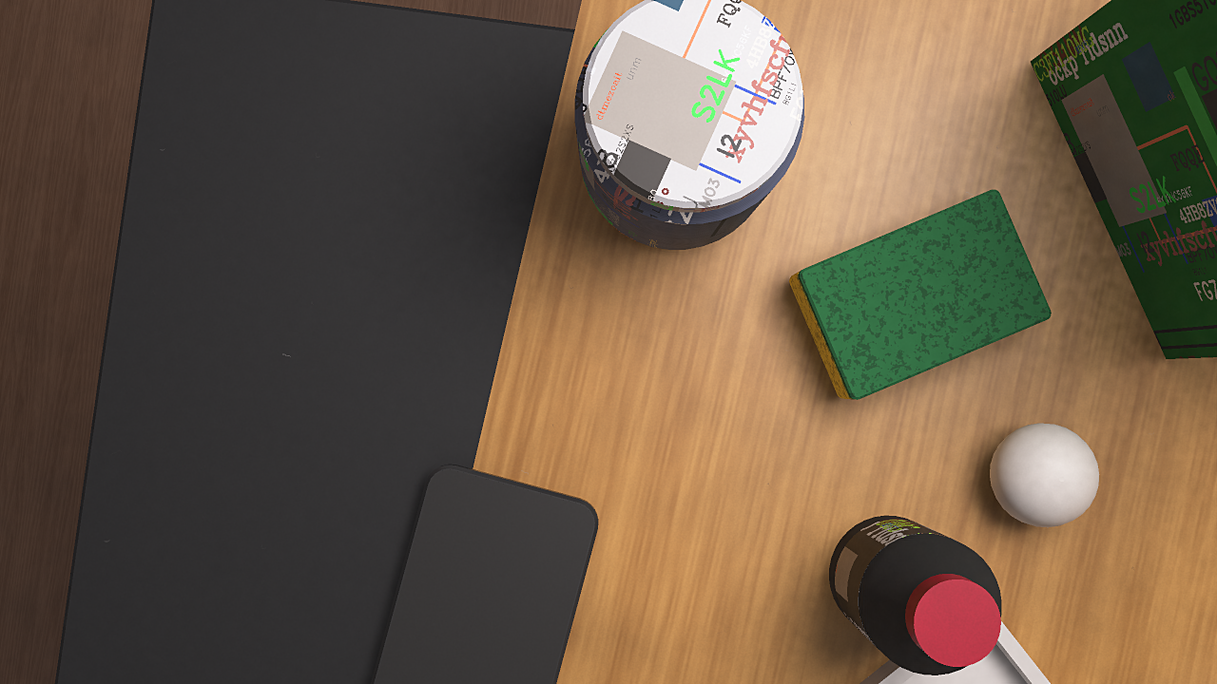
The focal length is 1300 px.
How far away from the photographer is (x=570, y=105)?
562mm

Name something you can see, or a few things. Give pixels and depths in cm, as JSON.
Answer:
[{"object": "jar", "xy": [686, 119], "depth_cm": 44.4}, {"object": "bottle", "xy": [917, 595], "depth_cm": 45.2}]

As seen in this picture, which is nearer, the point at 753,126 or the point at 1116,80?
the point at 753,126

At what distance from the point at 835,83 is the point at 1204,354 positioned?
188 millimetres

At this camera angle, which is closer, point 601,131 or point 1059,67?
point 601,131

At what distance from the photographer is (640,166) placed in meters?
0.44

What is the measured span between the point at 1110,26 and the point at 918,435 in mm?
183

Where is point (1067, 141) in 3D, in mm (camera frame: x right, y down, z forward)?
(198, -87, 560)

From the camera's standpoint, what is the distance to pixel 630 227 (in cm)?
51.8

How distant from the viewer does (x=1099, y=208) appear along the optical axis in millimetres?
557

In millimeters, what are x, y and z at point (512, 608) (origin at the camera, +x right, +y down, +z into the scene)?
(-40, 112, 547)

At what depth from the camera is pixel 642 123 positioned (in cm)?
44.4

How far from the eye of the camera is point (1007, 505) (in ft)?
1.74

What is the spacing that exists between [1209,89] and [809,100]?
0.17m

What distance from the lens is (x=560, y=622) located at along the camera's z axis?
54.7 cm

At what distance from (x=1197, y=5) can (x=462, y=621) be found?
0.36 meters

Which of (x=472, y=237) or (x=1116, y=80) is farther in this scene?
(x=472, y=237)

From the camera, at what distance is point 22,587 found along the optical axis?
146.7cm
